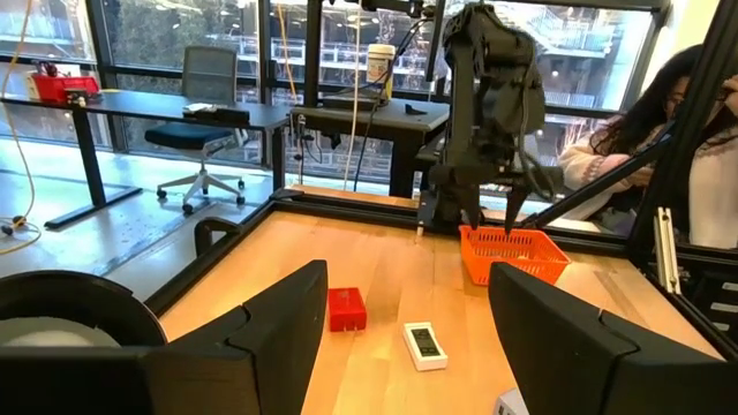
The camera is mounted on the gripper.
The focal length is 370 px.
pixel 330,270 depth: 60.9 centimeters.
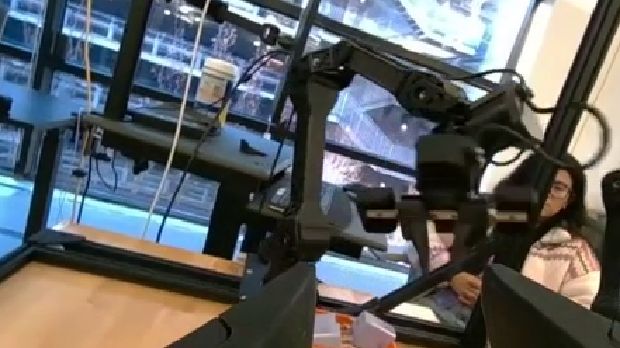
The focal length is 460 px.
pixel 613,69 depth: 298.1 centimeters.
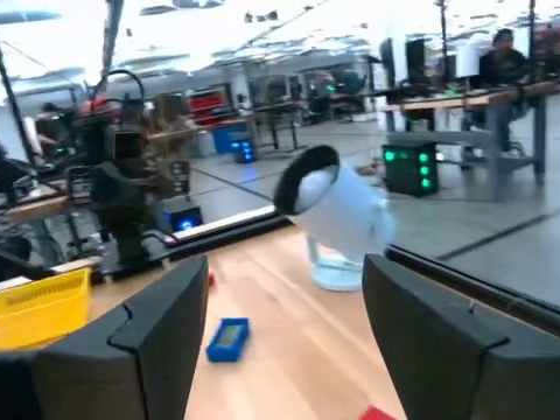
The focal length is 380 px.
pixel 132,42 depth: 492.8 centimeters.
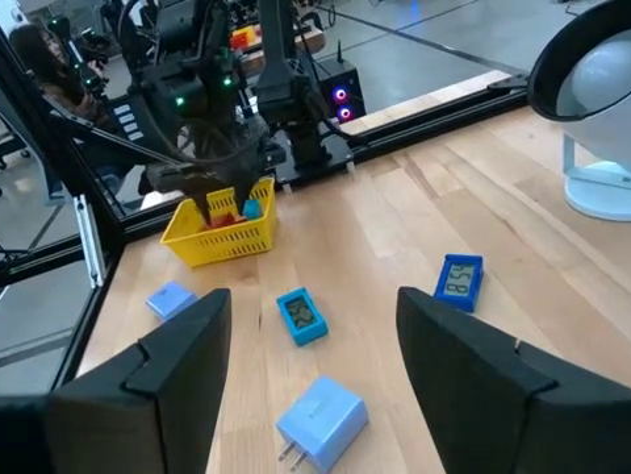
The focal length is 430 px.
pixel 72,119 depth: 60.0 centimeters.
